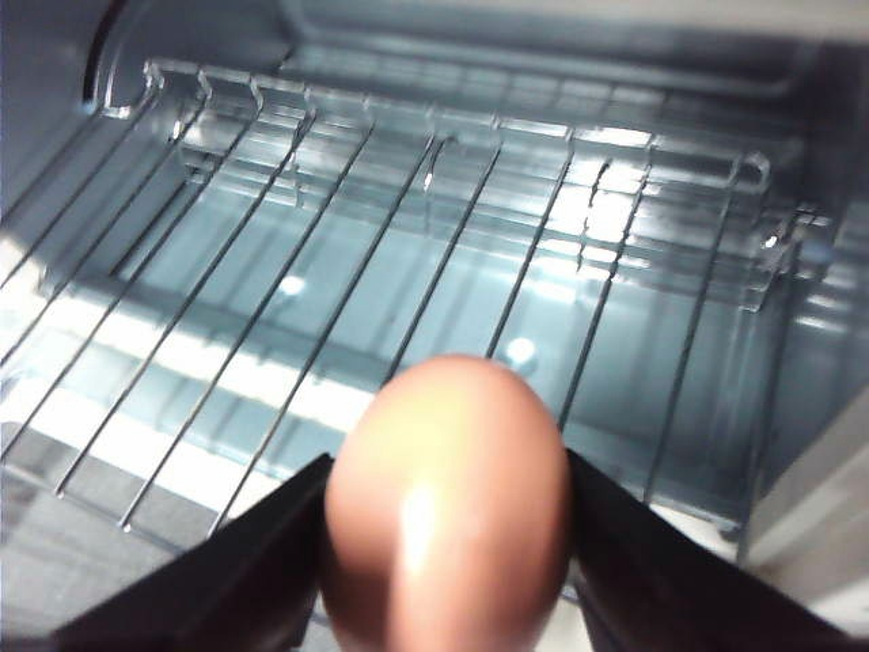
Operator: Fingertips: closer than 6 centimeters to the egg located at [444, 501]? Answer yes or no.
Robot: Yes.
